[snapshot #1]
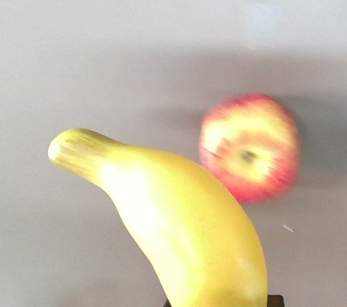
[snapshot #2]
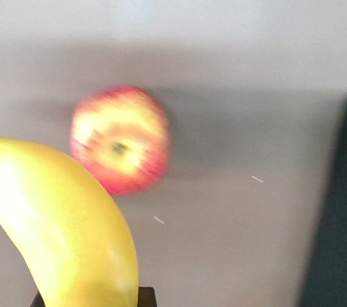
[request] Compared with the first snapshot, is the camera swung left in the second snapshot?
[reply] no
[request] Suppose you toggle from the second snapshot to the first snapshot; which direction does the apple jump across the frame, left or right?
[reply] right
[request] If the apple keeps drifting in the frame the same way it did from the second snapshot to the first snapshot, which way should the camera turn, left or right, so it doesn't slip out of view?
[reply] right
